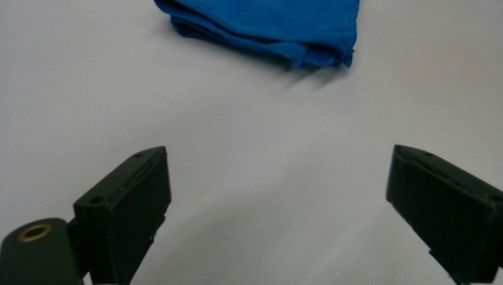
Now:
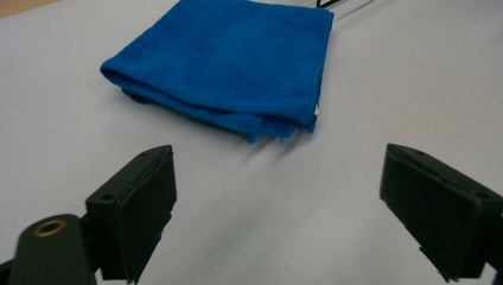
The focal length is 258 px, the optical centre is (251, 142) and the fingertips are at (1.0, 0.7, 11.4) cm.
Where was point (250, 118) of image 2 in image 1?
[295, 46]
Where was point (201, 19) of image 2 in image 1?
out of view
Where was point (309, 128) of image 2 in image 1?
[346, 62]
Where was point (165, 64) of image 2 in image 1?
[211, 1]
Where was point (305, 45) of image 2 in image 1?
[339, 1]
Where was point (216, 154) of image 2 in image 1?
[260, 81]
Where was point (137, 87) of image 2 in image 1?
[186, 15]
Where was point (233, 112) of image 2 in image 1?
[278, 41]
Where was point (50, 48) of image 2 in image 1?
out of view
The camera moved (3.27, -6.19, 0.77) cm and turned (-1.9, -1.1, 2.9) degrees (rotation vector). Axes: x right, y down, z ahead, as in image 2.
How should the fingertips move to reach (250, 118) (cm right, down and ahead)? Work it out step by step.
Match in image 1: (295, 46)
Lens distortion: small
With the camera's turn undone = (295, 46) rotated by (1.9, 1.1, -2.9) degrees = (296, 34)
Disparity in y = 34 - 118 = -84 px
Pixels from centre = 34 - 142 = -108 px
Depth = (focal length * move down - pixels from centre * move ahead) / disparity = (258 * (-6.19) - (-108) * 0.77) / (-84) = (-1597.02 - (-83.16)) / (-84) = -1513.86 / (-84) = 18.0 cm
Right of the camera = (x - centre x) * depth / focal length = (250 - 251) * 18.0 / 258 = -0.1 cm
Down from the camera = (y - centre y) * depth / focal length = (118 - 142) * 18.0 / 258 = -1.7 cm
Offset = (right, down, depth) - fingertips = (-0.1, -1.7, 18.0) - (1.0, 0.7, 11.4) = (-1.1, -2.4, 6.6) cm
Between the fingers? no
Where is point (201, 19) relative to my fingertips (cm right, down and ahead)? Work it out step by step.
Match in image 1: out of view, so can't triangulate
Depth ≈ 24.4 cm
Right of the camera = (x - centre x) * depth / focal length = (201 - 251) * 24.4 / 258 = -4.7 cm
Down from the camera = (y - centre y) * depth / focal length = (19 - 142) * 24.4 / 258 = -11.6 cm
Offset = (right, down, depth) - fingertips = (-4.7, -11.6, 24.4) - (1.0, 0.7, 11.4) = (-5.7, -12.3, 13.0) cm
Between the fingers? no
